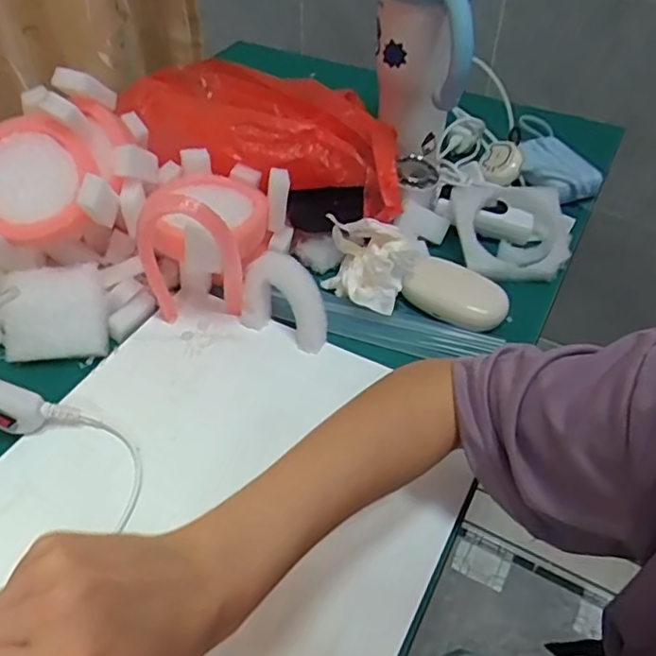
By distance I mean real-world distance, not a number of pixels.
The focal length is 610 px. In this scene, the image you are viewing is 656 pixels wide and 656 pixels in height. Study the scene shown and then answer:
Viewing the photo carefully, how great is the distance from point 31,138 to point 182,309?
0.18 meters

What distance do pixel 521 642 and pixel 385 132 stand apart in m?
0.92

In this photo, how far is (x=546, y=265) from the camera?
0.57m

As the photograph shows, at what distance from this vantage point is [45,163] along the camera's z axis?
1.588 ft

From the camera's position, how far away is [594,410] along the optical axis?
297 mm

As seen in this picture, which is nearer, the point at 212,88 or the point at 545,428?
the point at 545,428

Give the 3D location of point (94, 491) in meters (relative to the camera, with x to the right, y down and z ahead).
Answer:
(-0.160, 0.112, 0.421)

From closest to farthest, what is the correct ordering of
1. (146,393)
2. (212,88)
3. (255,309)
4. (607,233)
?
(146,393)
(255,309)
(212,88)
(607,233)

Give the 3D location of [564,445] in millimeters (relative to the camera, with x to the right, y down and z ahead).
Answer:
(118, 59, 306)

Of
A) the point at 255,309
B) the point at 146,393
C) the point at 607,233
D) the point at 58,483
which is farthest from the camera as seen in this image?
the point at 607,233

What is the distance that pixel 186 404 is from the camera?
46.6 centimetres

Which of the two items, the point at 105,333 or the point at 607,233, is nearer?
the point at 105,333

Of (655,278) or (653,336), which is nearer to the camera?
(653,336)

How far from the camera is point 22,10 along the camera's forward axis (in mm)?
744

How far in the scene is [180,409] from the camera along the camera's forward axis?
0.46 metres

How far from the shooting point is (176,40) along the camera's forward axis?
905 millimetres

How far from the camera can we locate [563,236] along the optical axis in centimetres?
59.4

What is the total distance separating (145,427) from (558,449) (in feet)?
0.94

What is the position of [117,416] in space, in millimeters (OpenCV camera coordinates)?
(-156, 66, 456)

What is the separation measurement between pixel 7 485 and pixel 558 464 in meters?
0.36

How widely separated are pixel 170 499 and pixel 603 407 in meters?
0.28

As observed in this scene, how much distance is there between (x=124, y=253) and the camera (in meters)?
0.56

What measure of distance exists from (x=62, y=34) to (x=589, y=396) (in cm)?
75.7
